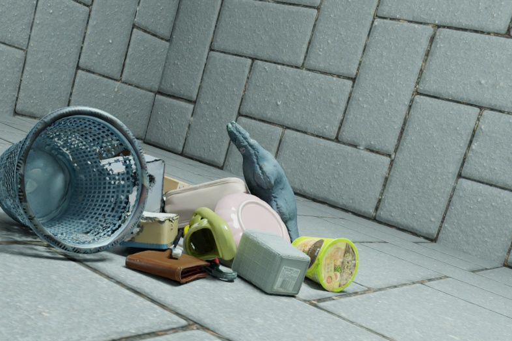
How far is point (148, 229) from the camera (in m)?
1.070
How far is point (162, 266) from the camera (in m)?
0.979
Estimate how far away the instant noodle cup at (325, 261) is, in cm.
125.2
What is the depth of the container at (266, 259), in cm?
109.3
